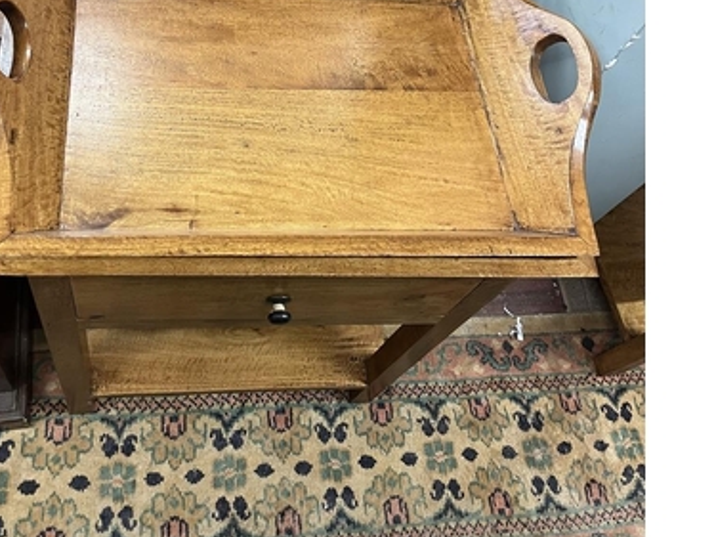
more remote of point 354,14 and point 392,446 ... point 392,446
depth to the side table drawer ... 40.2 inches
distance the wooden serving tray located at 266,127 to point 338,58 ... 5.5 inches
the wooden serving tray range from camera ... 40.7 inches
